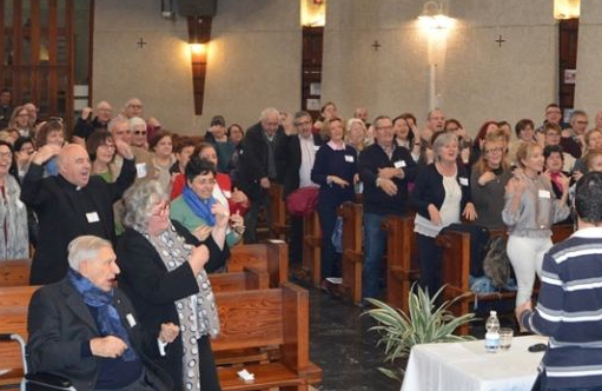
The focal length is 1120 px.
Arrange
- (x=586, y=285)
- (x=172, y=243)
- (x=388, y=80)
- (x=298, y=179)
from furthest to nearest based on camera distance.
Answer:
1. (x=388, y=80)
2. (x=298, y=179)
3. (x=172, y=243)
4. (x=586, y=285)

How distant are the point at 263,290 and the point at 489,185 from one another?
2374mm

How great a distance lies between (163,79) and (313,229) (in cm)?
812

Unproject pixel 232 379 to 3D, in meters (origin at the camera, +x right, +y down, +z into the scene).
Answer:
(-0.34, 0.93, 5.72)

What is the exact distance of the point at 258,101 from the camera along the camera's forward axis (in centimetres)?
1721

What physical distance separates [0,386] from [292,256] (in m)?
5.60

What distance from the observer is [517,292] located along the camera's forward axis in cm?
741

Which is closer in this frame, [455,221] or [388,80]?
[455,221]

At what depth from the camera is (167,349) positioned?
16.7ft

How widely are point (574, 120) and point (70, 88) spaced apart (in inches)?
340

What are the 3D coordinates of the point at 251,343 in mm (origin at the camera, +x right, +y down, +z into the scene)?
(-253, 763, 5860)

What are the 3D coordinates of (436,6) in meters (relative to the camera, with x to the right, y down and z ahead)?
(1.81, -2.53, 14.89)

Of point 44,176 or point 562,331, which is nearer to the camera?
point 562,331

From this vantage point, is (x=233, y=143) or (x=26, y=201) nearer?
(x=26, y=201)

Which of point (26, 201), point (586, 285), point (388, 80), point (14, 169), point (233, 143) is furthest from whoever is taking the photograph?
point (388, 80)

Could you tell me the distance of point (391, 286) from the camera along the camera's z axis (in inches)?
339

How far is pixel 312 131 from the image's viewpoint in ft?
36.5

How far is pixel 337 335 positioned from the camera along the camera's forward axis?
8110 millimetres

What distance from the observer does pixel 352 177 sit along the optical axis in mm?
9544

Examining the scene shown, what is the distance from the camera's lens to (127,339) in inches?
187

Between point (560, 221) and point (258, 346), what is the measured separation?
344cm

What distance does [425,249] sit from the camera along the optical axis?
8.07 meters

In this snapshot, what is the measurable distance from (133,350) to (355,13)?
1207cm
